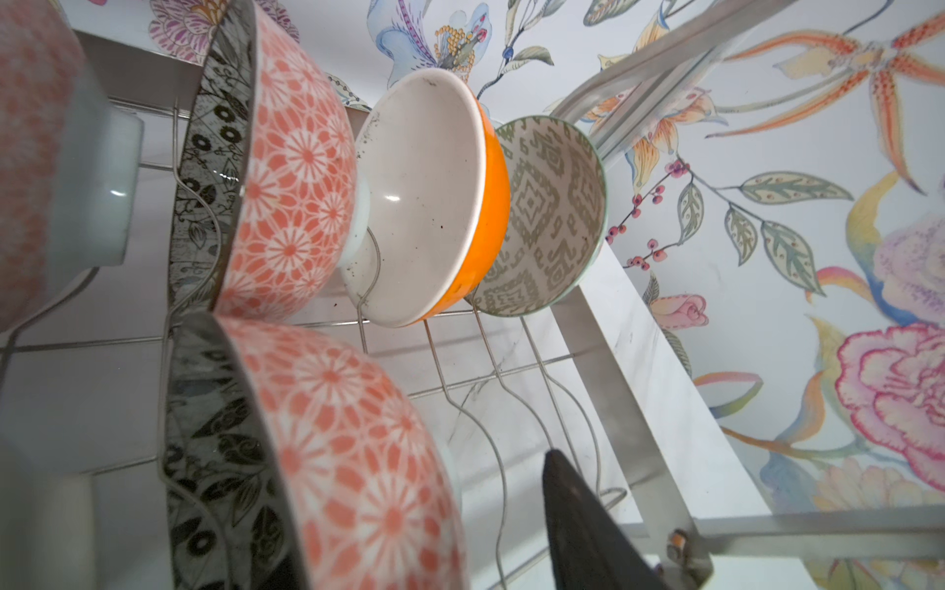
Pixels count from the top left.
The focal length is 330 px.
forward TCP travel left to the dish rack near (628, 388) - 97 millimetres
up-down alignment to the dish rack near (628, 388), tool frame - down by 61 millimetres
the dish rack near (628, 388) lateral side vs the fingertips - right
